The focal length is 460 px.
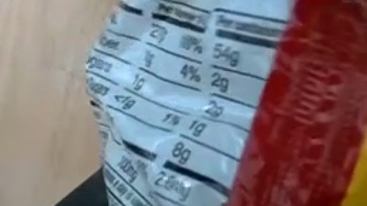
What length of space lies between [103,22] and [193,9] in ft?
0.546

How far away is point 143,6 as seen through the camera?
0.069 meters

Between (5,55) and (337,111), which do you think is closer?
(337,111)

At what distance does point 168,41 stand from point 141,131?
13 mm

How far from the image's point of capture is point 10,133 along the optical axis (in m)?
0.193

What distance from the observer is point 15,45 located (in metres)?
0.213

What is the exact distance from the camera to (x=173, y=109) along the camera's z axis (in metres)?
0.063

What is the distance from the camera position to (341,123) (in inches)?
2.19

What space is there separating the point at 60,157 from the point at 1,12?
8.2 cm

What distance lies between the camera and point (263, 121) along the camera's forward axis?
0.188 feet

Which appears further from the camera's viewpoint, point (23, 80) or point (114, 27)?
point (23, 80)

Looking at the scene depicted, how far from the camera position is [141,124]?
6.4 cm

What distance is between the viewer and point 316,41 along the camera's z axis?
0.185ft

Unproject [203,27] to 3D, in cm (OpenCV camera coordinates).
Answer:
(0.3, -1.0, 6.3)

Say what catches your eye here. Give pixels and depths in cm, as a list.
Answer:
- dark red-brown Maruchan noodle packet [272, 128]: 5.7 cm

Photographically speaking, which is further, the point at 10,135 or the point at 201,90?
the point at 10,135

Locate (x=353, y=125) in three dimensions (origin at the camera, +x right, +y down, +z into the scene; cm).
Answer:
(2.0, 0.3, 5.6)

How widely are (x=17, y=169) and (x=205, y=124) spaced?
14.7 centimetres
